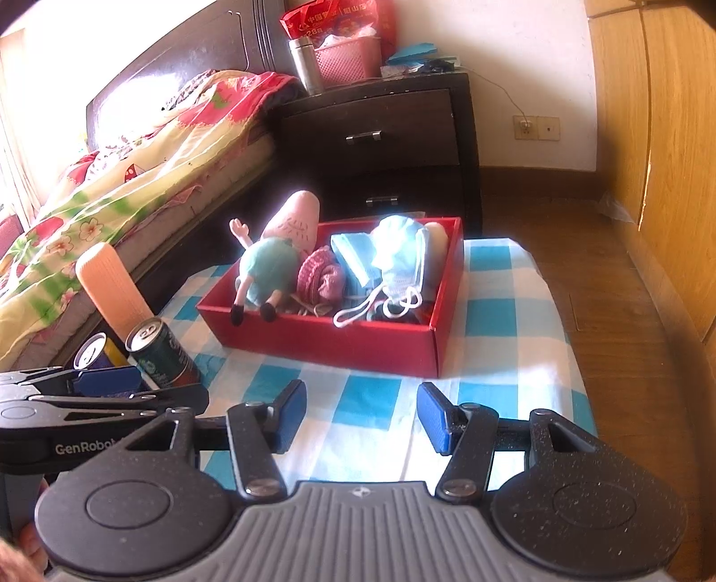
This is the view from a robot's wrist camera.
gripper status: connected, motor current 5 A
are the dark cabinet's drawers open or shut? shut
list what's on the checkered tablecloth red box of soft items, cans
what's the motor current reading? 5 A
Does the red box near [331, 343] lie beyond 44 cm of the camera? No
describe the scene A gripper faces a table with a checkered cloth, holding cans and a red box of dolls and masks, with a bed and dark drawers behind.
